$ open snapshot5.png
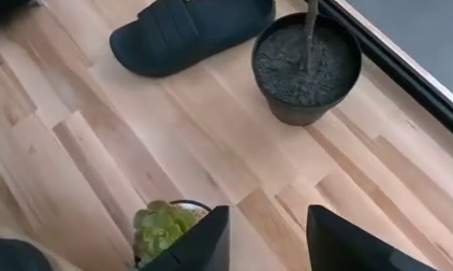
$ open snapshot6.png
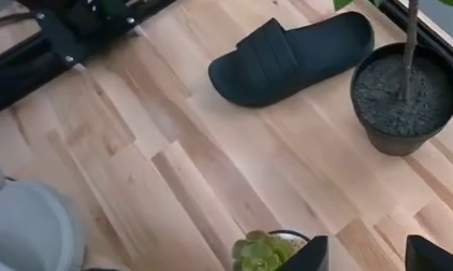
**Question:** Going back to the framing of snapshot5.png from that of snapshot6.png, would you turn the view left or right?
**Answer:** Right

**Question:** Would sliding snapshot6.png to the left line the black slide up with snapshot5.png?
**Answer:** Yes

